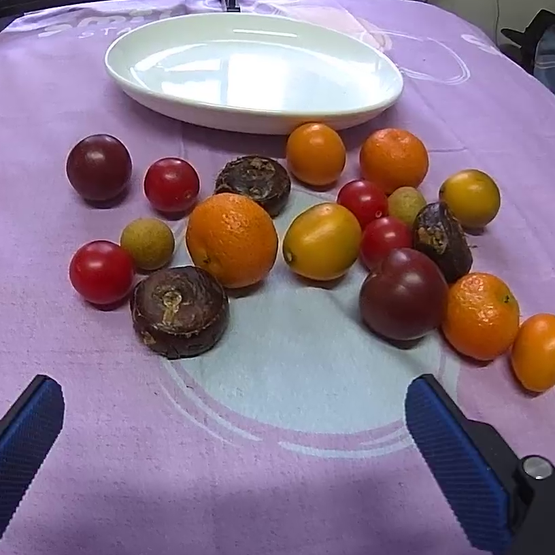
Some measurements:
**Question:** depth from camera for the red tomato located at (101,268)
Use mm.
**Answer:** 179mm

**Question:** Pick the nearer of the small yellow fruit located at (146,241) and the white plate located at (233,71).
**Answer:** the small yellow fruit

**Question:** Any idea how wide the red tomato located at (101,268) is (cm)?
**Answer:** 3.0cm

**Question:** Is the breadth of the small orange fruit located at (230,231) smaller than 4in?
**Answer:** yes

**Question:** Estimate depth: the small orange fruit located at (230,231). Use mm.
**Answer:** 182mm

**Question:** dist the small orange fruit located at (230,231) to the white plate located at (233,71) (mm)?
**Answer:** 239mm

